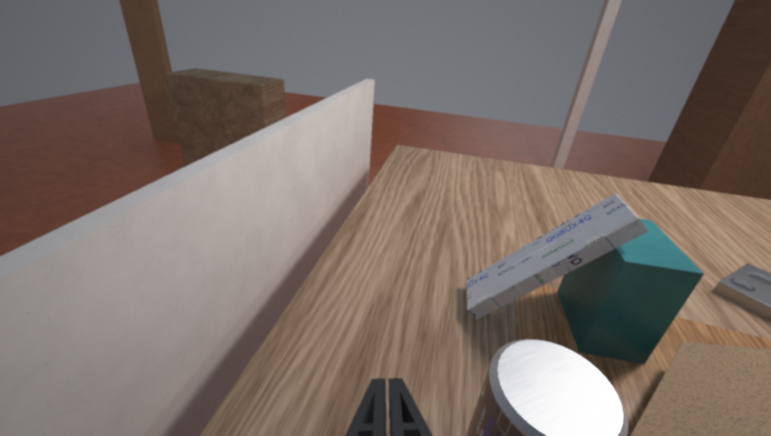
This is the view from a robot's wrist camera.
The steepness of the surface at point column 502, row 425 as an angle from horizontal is 90°.
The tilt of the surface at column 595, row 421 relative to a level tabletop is 0°.
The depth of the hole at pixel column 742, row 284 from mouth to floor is 0.6 cm.
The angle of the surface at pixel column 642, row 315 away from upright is 0°.
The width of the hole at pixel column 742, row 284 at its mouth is 2.5 cm.
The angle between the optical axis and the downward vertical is 60°.
